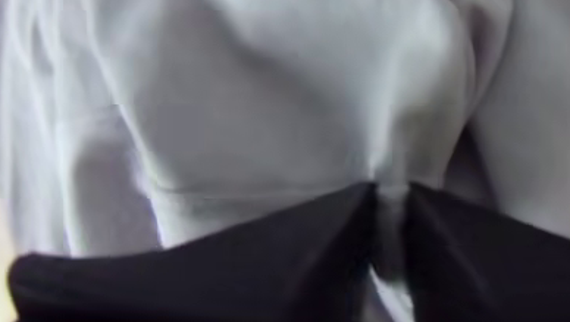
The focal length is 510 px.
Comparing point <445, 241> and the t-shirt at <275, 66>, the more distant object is the t-shirt at <275, 66>.
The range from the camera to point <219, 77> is 12.6 cm.
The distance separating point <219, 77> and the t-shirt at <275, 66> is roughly 1.5 cm.
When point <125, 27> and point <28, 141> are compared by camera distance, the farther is point <28, 141>.
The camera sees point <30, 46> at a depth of 19.0 cm.
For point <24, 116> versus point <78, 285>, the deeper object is point <24, 116>.
